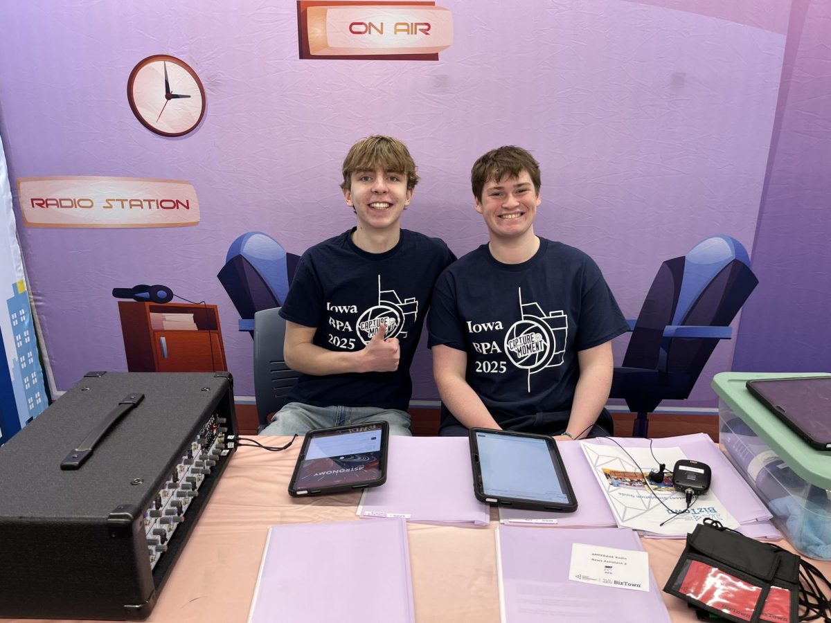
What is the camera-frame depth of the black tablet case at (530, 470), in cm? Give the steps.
Opposite edges: (470, 430), (576, 509)
Real span across the line of sight: about 25.4 cm
Span in pixels = sqrt((576 - 470)^2 + (509 - 430)^2) = 132 px
Focal length: about 550 px
Distance = focal length * real span / span in pixels = 550 * 25.4 / 132 = 105.8 cm
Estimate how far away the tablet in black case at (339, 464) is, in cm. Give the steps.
Opposite edges: (294, 466), (387, 454)
Real span across the line of sight: about 20.1 cm
Span in pixels = sqrt((387 - 294)^2 + (466 - 454)^2) = 94 px
Distance = focal length * real span / span in pixels = 550 * 20.1 / 94 = 117.6 cm
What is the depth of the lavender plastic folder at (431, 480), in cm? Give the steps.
Opposite edges: (357, 508), (489, 514)
Real span across the line of sight: about 26.9 cm
Span in pixels = sqrt((489 - 357)^2 + (514 - 508)^2) = 132 px
Distance = focal length * real span / span in pixels = 550 * 26.9 / 132 = 112.1 cm
